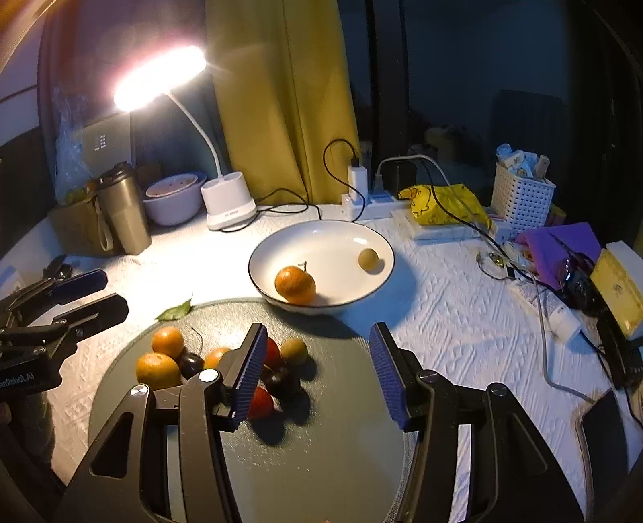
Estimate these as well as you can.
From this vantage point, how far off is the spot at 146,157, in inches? I'd say 18.4 inches.
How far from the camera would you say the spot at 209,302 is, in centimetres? Roughly 28.2 centimetres.
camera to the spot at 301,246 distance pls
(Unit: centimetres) About 35.6 centimetres.
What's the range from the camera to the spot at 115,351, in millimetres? Roughly 214 millimetres from the viewpoint.
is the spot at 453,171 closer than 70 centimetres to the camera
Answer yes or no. yes
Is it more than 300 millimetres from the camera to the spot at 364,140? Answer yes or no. yes
